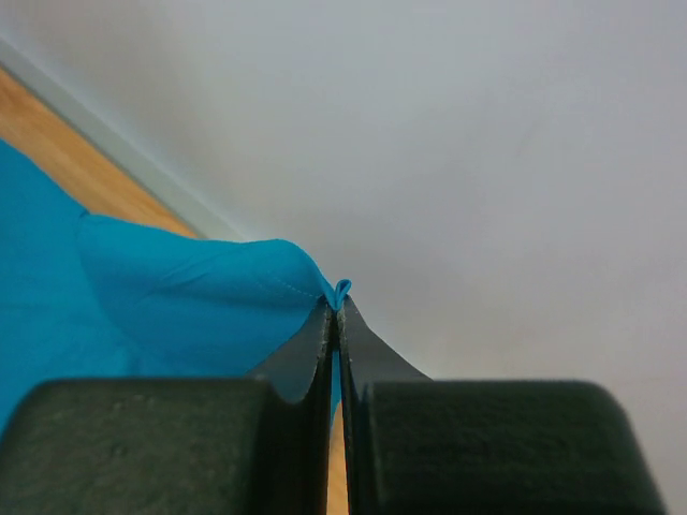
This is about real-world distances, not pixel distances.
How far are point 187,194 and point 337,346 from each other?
31.4 cm

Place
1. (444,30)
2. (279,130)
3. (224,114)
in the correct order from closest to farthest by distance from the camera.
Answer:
(444,30)
(279,130)
(224,114)

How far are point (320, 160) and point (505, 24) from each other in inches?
5.16

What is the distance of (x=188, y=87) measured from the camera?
302 millimetres

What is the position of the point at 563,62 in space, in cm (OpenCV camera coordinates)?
(9.0, -7.7, 16.5)

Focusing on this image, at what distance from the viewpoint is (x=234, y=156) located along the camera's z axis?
12.32 inches

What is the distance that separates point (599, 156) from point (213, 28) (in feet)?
0.75

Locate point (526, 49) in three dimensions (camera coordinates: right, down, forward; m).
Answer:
(0.077, -0.085, 0.170)

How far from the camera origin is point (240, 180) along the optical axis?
1.067 feet

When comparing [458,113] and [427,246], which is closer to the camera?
[458,113]

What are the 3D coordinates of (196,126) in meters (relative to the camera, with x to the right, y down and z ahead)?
(-0.110, -0.100, 0.321)

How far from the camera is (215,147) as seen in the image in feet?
1.05

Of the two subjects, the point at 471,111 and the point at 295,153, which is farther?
the point at 295,153

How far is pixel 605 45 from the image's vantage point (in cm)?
15.4

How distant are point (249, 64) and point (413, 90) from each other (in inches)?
4.41

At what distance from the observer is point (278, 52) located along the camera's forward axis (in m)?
0.24

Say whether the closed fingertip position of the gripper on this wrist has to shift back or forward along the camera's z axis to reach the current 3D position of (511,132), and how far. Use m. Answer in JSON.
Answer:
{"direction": "forward", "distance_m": 0.042}

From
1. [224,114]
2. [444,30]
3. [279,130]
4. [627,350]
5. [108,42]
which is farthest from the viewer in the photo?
[108,42]

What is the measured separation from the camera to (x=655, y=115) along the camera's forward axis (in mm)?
157

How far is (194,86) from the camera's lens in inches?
11.70

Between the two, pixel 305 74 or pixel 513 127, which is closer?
pixel 513 127

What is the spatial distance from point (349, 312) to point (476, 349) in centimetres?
17.7

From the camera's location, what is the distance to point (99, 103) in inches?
15.23

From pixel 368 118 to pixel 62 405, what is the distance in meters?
0.22

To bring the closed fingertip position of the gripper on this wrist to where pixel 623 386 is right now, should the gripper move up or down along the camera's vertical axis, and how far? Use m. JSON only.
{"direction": "down", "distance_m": 0.053}

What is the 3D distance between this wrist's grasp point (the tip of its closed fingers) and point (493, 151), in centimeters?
11.6

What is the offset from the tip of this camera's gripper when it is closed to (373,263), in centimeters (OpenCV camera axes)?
(2.5, -1.5, 14.1)
